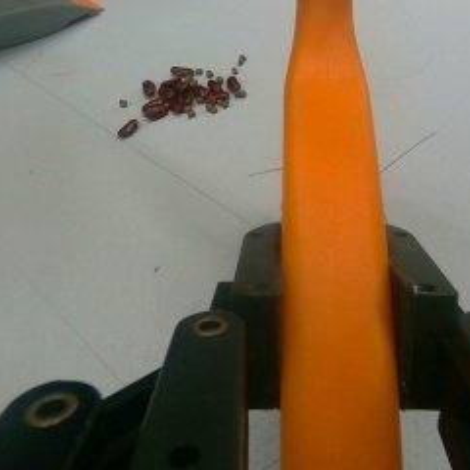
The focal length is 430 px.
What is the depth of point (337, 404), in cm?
7.3
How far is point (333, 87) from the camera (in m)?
0.109
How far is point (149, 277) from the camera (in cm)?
20.4
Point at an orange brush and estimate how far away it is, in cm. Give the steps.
Location: (329, 196)
Edge pixels: (281, 237), (385, 233)
Size in the image = √((385 - 281)² + (237 - 233)²) = 104 px
Physical size ≈ 2.2 cm
Depth = focal length × physical size / size in the image = 430 × 2.2 / 104 = 9.1 cm
